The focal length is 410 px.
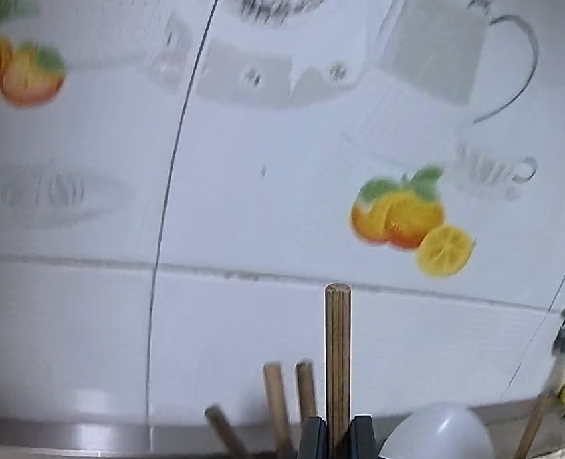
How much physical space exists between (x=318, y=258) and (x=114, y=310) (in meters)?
0.118

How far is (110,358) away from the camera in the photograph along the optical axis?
21.6 cm

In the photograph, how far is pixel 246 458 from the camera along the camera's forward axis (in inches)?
9.02

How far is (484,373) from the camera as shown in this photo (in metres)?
0.320

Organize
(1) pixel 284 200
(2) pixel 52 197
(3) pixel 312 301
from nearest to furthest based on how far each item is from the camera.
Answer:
(2) pixel 52 197 < (1) pixel 284 200 < (3) pixel 312 301

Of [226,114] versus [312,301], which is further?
[312,301]

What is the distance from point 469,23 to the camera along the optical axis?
0.203 m

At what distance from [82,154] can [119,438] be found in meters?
0.167

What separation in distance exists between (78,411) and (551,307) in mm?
396

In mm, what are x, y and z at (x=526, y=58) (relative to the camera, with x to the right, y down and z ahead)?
(151, -122, 220)

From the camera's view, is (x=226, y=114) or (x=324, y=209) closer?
(x=226, y=114)

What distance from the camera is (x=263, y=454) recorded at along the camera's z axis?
0.776 feet

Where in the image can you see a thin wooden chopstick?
[338,351]

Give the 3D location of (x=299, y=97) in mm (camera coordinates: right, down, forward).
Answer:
(7, -66, 198)

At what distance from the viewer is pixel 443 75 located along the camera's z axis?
0.212 meters

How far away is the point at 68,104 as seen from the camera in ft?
0.548

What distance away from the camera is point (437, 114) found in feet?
0.721

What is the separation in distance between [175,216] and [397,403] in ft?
0.743
